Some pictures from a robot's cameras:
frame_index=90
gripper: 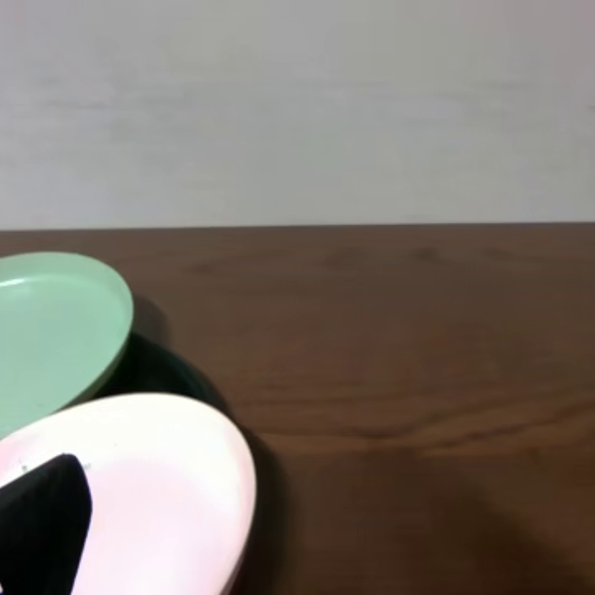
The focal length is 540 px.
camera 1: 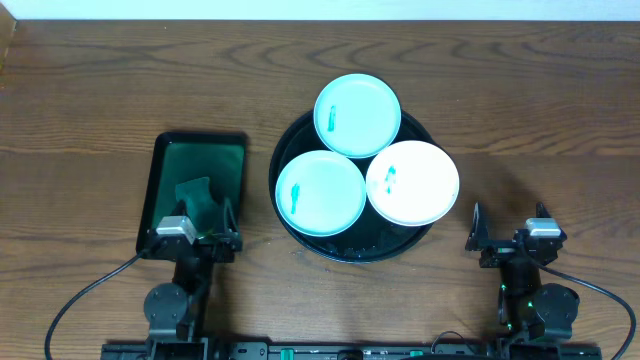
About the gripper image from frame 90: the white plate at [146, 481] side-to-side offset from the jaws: 107 mm to the left.
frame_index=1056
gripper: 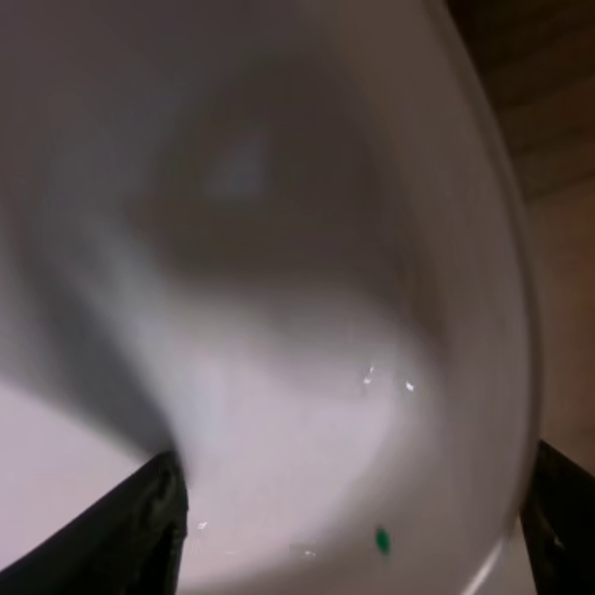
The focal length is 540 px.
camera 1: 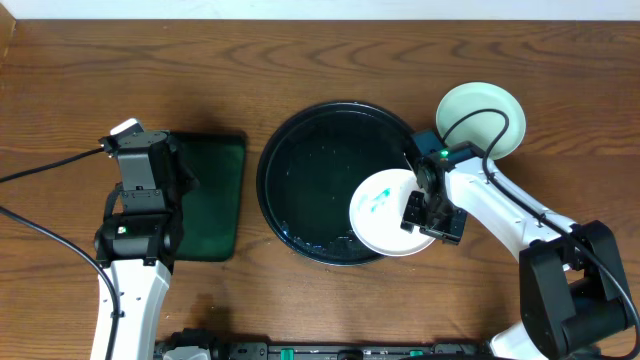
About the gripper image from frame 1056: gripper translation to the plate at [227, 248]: 20 mm to the left, 39 mm up, 19 mm forward.
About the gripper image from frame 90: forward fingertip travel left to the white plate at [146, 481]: 154 mm.
